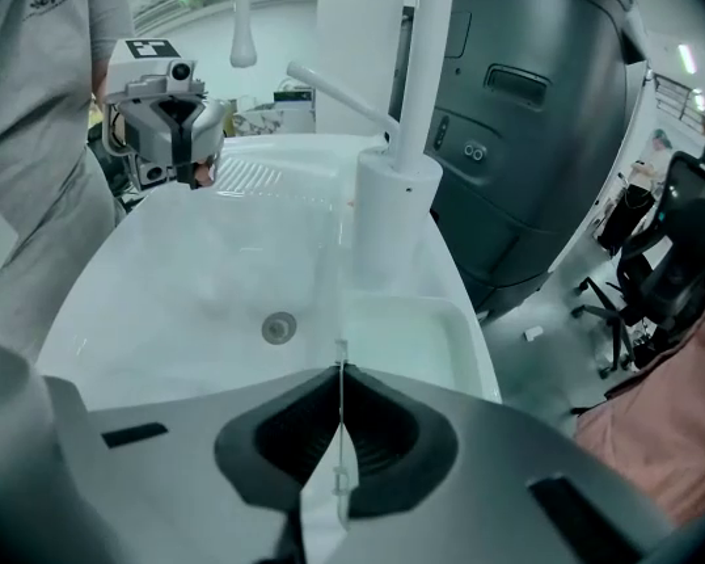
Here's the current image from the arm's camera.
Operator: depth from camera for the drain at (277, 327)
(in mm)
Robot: 186 mm
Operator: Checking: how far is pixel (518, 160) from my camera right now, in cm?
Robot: 25.7 cm
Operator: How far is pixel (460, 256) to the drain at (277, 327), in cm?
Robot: 45.6 cm
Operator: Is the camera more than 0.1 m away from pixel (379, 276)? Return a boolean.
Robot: true
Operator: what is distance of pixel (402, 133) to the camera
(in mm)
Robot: 85 mm
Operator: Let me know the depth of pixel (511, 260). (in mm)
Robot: 388 mm
